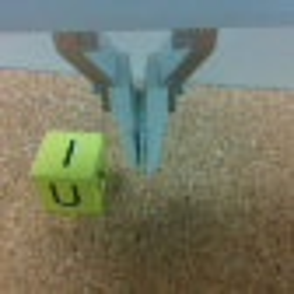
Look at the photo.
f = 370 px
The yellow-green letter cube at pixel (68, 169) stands 3.5 cm high.
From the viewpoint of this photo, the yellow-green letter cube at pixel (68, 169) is 19.8 cm away.
